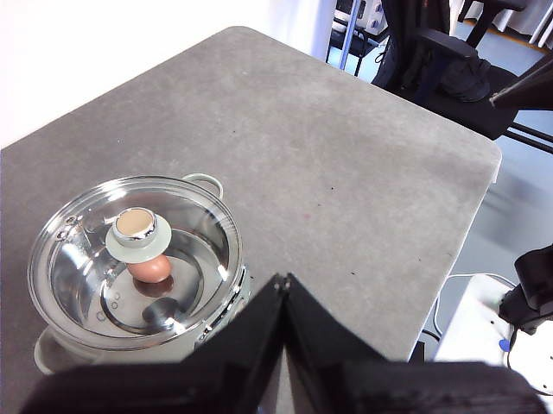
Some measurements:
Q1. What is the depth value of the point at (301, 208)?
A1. 72.4 cm or so.

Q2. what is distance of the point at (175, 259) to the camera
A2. 59.3 cm from the camera.

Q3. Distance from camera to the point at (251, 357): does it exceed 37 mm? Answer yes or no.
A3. Yes

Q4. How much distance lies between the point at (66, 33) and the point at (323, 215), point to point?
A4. About 58.6 cm apart.

